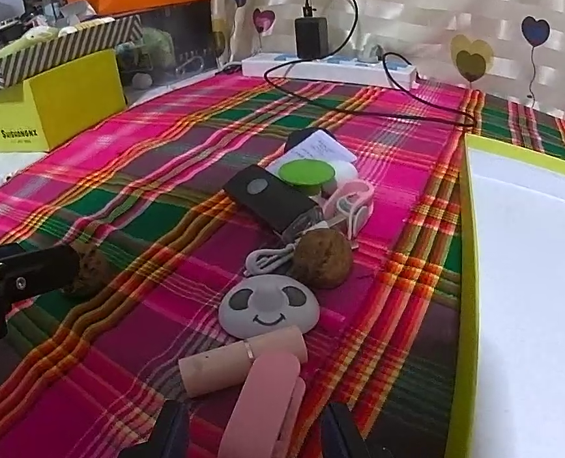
In camera coordinates, the surface at (x=177, y=217) has a depth of 26 centimetres.
For the surface at (x=268, y=19) versus the surface at (x=209, y=233), the deeper object is the surface at (x=268, y=19).
Of the surface at (x=60, y=332) and the surface at (x=322, y=40), the one sitting further away is the surface at (x=322, y=40).
In this photo, of the surface at (x=36, y=143) and the surface at (x=130, y=432), the one closer to the camera is the surface at (x=130, y=432).
The surface at (x=268, y=19) lies at a distance from the surface at (x=209, y=233) of about 57 centimetres.
